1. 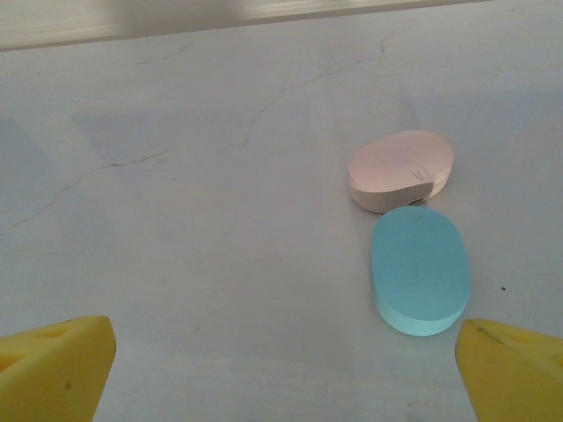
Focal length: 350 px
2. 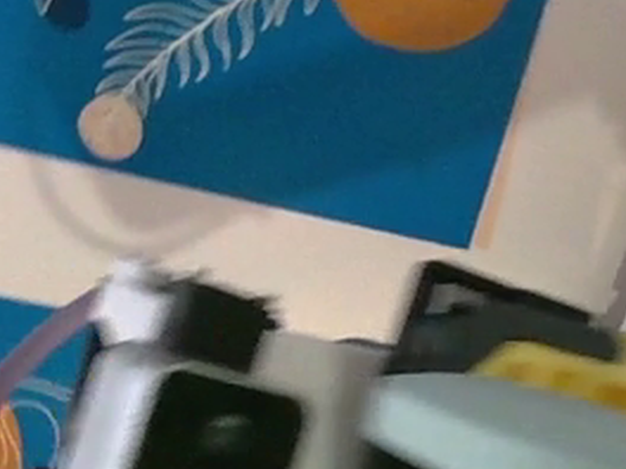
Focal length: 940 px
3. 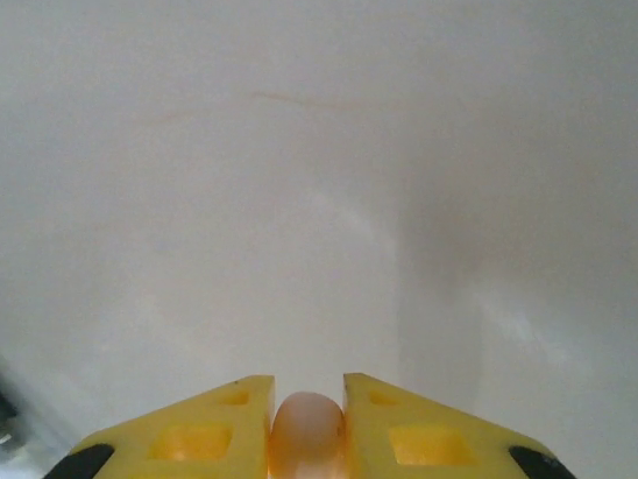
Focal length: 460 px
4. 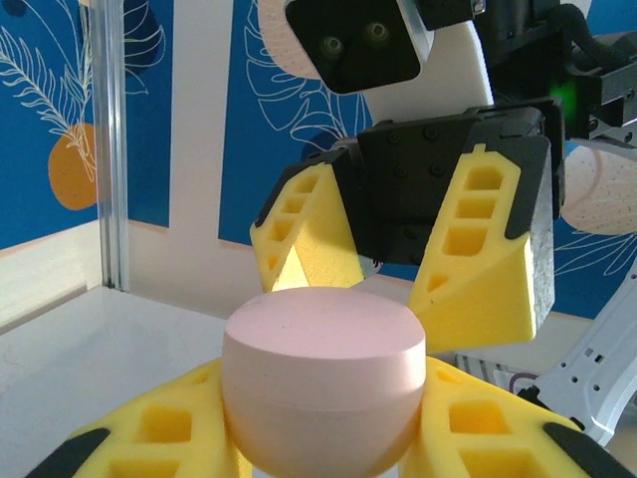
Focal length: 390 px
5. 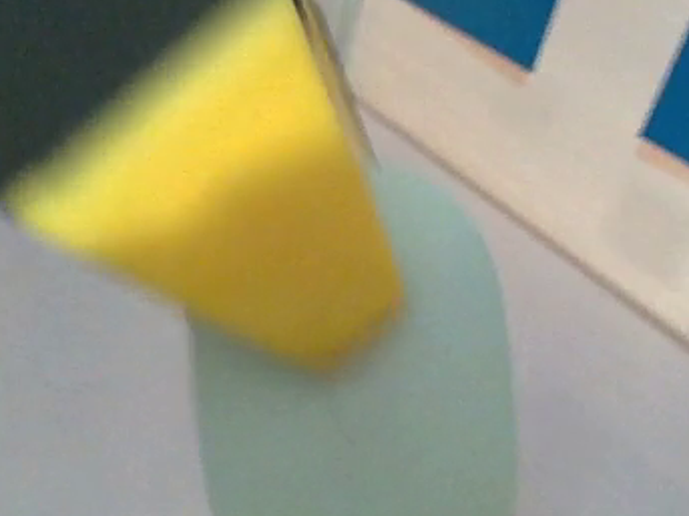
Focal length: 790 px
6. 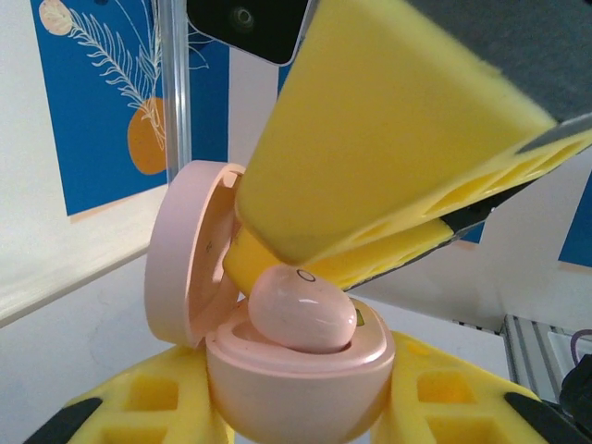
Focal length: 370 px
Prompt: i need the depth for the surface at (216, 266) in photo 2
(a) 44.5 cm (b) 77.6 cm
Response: (b) 77.6 cm

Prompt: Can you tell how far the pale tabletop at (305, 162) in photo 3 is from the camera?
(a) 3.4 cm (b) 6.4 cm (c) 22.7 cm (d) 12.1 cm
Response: (d) 12.1 cm

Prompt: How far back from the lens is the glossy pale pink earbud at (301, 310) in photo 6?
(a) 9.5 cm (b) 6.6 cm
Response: (b) 6.6 cm

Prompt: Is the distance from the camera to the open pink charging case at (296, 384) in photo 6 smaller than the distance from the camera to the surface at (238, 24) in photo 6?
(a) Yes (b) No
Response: (a) Yes

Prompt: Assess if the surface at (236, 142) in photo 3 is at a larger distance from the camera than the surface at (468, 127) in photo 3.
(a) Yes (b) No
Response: (a) Yes

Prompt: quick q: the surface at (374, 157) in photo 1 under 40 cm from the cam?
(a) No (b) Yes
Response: (b) Yes

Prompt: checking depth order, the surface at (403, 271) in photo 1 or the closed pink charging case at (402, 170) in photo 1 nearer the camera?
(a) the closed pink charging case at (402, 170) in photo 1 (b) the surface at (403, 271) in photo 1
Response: (b) the surface at (403, 271) in photo 1

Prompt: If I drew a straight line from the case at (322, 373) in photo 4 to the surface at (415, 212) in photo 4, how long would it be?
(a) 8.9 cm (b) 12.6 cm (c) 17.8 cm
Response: (b) 12.6 cm

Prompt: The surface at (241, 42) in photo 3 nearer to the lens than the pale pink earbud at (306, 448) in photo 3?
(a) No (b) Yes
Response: (a) No

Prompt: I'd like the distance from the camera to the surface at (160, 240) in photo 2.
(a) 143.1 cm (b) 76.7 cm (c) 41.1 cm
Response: (b) 76.7 cm

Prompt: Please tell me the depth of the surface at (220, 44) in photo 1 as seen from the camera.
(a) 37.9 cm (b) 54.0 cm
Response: (a) 37.9 cm

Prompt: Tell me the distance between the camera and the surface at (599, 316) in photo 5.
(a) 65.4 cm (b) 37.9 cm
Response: (a) 65.4 cm

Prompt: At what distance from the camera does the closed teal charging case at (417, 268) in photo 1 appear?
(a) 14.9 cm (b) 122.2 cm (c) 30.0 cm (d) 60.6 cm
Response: (a) 14.9 cm

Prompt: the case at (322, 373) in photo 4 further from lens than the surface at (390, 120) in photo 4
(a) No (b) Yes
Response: (a) No

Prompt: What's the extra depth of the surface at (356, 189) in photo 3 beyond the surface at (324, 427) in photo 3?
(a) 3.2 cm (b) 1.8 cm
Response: (a) 3.2 cm

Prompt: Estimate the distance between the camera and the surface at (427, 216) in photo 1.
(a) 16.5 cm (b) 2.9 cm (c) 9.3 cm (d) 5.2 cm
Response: (a) 16.5 cm

